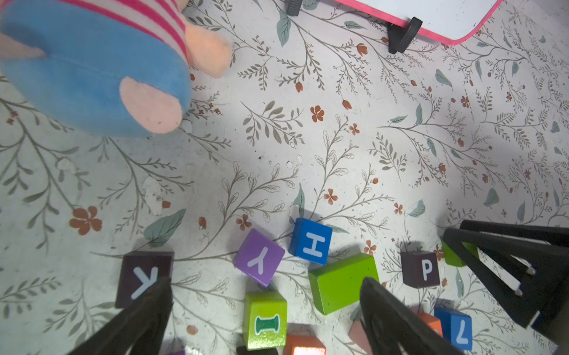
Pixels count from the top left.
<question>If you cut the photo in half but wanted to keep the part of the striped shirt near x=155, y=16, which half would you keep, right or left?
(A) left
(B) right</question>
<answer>A</answer>
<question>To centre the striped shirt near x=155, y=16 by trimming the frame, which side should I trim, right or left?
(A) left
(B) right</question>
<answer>B</answer>
